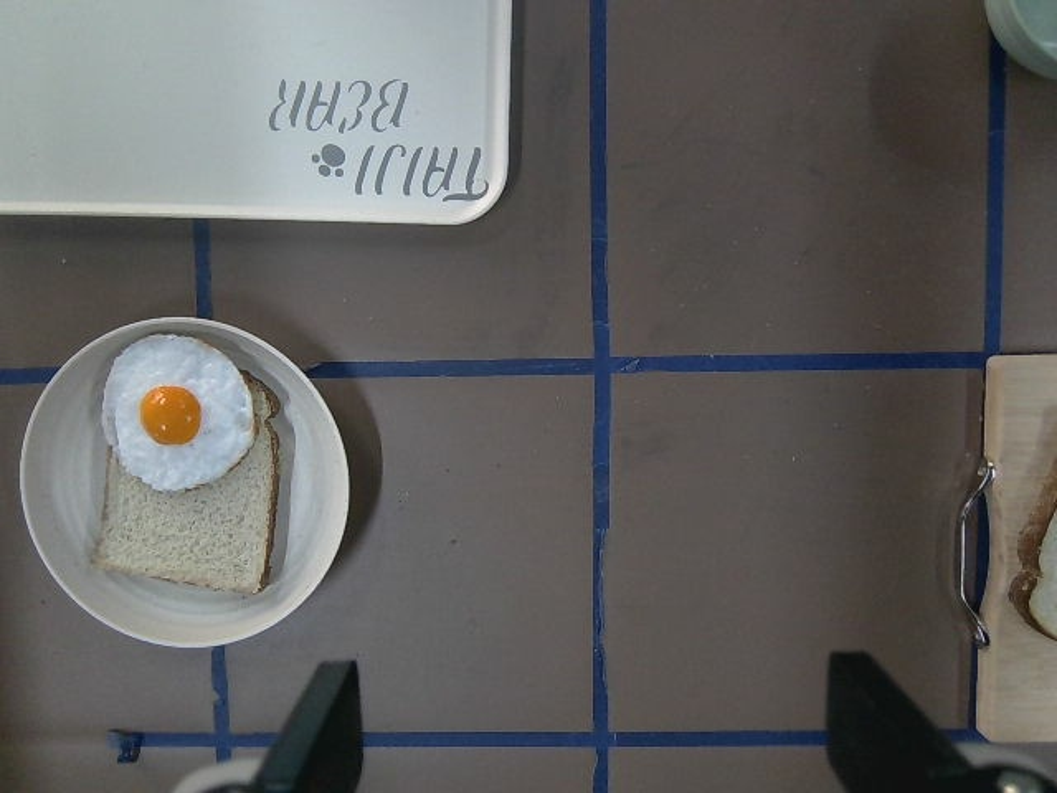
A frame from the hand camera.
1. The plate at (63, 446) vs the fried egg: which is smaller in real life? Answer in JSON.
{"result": "fried egg"}
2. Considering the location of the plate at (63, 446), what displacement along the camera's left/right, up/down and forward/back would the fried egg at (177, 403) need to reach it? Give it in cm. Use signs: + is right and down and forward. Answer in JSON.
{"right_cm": -7.9, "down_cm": 2.6, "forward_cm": 2.0}
